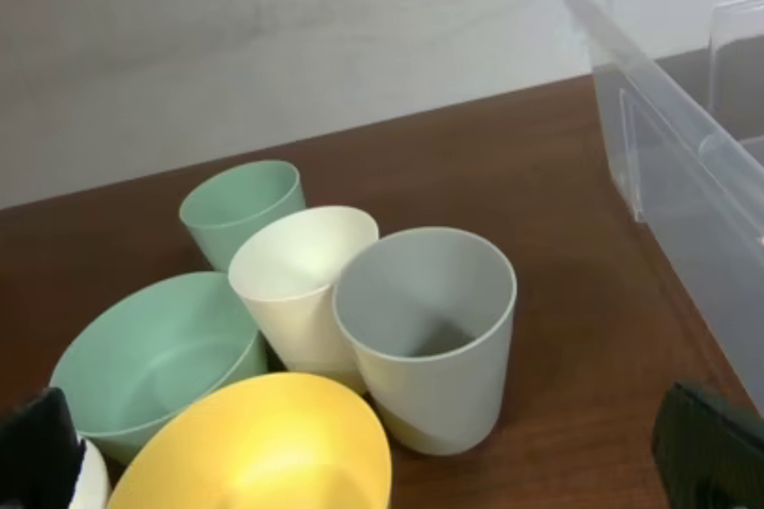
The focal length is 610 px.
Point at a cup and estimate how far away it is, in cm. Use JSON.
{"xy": [427, 287], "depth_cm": 29.0}
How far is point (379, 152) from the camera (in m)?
0.569
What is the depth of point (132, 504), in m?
0.248
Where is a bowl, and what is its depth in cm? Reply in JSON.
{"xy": [264, 466], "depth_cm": 29.0}
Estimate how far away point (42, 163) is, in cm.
67.3
